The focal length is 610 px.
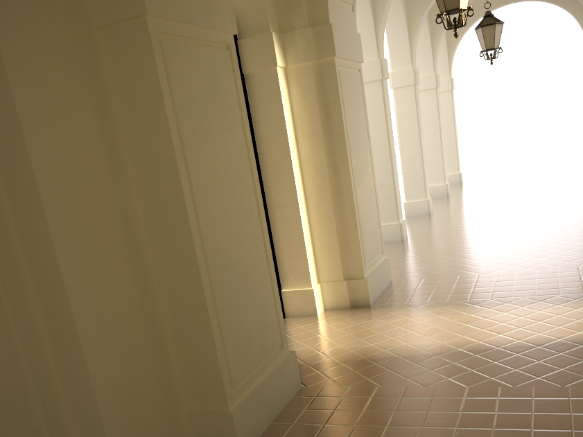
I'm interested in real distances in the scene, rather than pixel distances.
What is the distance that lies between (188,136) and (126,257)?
1079 mm

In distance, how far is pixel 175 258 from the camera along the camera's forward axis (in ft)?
16.2

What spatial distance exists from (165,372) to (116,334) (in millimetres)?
699

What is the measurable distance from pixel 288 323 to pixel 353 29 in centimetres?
460

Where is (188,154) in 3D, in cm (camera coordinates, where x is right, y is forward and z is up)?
(-82, 495, 50)

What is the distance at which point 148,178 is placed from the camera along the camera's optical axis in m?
4.91

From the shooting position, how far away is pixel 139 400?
4.65 m

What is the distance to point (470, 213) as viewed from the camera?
16547mm

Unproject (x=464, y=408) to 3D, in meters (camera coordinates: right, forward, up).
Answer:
(1.55, 5.25, -1.70)

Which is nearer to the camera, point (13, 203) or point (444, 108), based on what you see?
point (13, 203)

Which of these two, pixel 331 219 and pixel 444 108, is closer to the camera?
pixel 331 219

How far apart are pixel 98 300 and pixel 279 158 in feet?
16.0

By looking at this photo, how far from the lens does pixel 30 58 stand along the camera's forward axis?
4.18m

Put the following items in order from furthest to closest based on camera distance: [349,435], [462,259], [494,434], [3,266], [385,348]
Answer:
[462,259] > [385,348] > [349,435] > [494,434] > [3,266]

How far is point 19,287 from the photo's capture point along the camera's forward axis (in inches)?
163

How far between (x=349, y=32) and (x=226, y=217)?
5.08 metres

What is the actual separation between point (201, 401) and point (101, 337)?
3.92 feet

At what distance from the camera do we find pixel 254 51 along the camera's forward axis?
873 cm

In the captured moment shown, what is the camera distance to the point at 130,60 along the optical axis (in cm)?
478

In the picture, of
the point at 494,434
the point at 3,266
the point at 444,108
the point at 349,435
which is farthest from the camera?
the point at 444,108

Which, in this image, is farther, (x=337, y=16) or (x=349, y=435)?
(x=337, y=16)

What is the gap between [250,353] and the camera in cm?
550

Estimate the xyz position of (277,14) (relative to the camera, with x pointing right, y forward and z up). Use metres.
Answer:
(-0.19, 8.89, 2.75)
